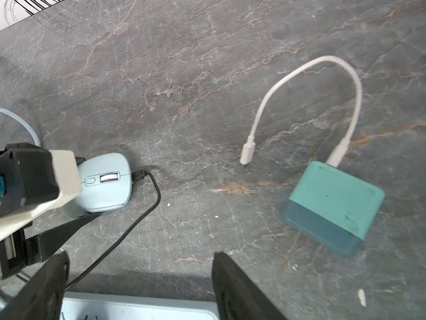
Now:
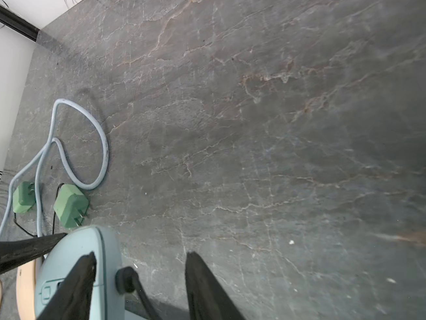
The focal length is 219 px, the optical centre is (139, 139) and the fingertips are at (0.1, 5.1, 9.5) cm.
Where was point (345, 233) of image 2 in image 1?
[196, 192]
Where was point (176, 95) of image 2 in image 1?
[99, 105]
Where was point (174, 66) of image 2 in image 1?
[99, 82]
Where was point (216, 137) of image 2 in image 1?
[125, 136]
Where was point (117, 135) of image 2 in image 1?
[50, 139]
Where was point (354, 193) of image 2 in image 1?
[201, 166]
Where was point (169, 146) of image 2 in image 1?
[92, 146]
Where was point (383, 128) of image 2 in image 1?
[215, 125]
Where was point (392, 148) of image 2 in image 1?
[219, 136]
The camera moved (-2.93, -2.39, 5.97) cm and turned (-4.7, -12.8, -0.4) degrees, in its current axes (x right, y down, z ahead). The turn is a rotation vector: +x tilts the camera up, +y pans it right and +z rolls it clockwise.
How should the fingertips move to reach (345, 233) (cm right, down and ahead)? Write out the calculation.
Match in image 1: (196, 192)
Lens distortion: small
Corrected for the turn = (196, 192) rotated by (4.7, 12.8, 0.4) degrees = (251, 178)
Parallax in x = 251 - 345 = -94 px
Pixels from centre = 251 - 139 = 112 px
Depth = (focal length * move right - pixels from centre * move ahead) / parallax = (219 * (-2.93) - 112 * 5.97) / (-94) = (-641.67 - 668.64) / (-94) = -1310.31 / (-94) = 13.9 cm
Right of the camera: about 13.1 cm
Down from the camera: about 5.6 cm
Offset = (right, down, depth) - fingertips = (13.1, 5.6, 13.9) - (0.1, 5.1, 9.5) = (13.0, 0.5, 4.4) cm
Between the fingers? no
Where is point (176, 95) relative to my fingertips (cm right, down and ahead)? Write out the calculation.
Match in image 1: (99, 105)
Lens distortion: small
Corrected for the turn = (99, 105) rotated by (4.7, 12.8, 0.4) degrees = (148, 87)
Parallax in x = 148 - 176 = -28 px
Pixels from centre = 148 - 139 = 9 px
Depth = (focal length * move right - pixels from centre * move ahead) / parallax = (219 * (-2.93) - 9 * 5.97) / (-28) = (-641.67 - 53.73) / (-28) = -695.4 / (-28) = 24.8 cm
Right of the camera: about 4.2 cm
Down from the camera: about -4.7 cm
Offset = (right, down, depth) - fingertips = (4.2, -4.7, 24.8) - (0.1, 5.1, 9.5) = (4.1, -9.8, 15.3) cm
Between the fingers? no
